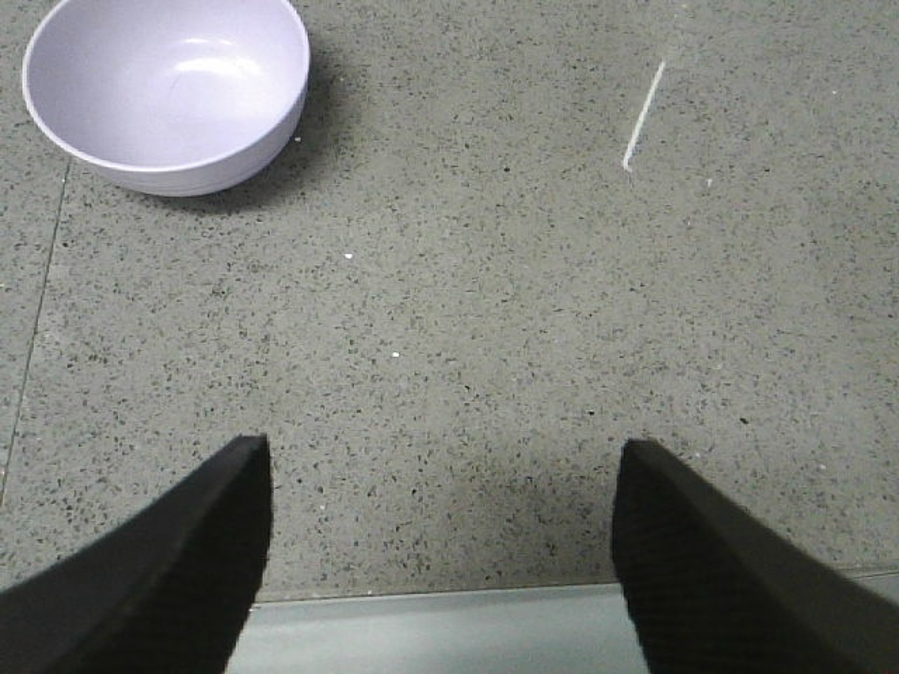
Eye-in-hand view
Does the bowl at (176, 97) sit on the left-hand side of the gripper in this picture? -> yes
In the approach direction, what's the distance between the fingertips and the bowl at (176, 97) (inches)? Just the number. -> 11.9
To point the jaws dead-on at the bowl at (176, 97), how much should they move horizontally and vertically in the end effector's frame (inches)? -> left: 5.7; up: 1.7
